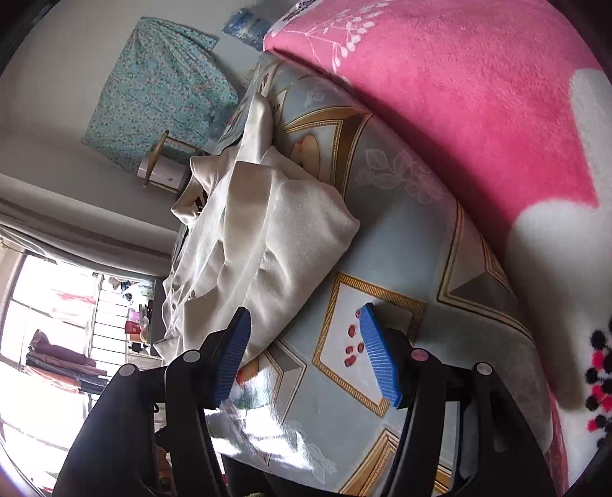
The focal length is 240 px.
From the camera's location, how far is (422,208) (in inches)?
4.02

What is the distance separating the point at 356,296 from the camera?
4.75 inches

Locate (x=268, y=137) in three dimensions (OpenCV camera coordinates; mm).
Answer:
(-36, -118, 219)

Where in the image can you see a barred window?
[50, 325]

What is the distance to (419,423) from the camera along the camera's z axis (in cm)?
4.4

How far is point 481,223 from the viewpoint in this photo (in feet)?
0.299

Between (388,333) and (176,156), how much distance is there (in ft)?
7.198

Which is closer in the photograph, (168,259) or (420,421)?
(420,421)

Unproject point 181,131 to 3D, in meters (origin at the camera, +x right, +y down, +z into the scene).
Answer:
(-1.037, -1.031, 1.614)

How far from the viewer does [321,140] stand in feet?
0.539

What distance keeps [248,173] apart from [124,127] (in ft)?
7.086

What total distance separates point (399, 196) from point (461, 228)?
3.8 cm

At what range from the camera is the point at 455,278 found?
83 millimetres

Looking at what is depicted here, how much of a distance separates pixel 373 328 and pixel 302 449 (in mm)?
100

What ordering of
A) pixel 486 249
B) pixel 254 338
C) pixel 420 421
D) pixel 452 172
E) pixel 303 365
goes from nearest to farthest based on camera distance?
pixel 420 421 < pixel 486 249 < pixel 452 172 < pixel 303 365 < pixel 254 338

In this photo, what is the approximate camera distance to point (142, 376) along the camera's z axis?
61 mm

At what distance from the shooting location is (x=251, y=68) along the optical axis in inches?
55.72

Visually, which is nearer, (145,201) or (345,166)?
(345,166)
